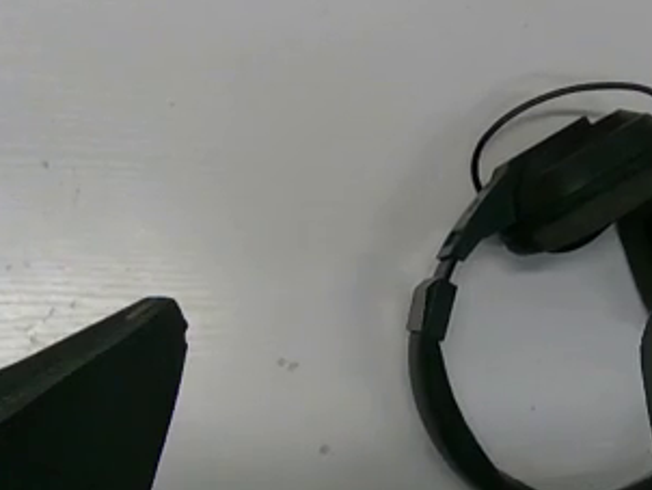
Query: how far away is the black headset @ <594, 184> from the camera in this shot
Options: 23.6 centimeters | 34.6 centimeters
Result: 34.6 centimeters
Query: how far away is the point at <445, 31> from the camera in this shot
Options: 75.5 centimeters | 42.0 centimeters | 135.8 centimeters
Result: 42.0 centimeters
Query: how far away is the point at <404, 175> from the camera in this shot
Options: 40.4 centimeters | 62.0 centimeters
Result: 40.4 centimeters
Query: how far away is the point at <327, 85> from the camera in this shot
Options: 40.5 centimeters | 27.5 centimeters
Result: 40.5 centimeters
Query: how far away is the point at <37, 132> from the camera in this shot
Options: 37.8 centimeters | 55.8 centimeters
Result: 37.8 centimeters
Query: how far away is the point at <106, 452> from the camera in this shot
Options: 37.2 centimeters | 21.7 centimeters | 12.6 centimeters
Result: 12.6 centimeters
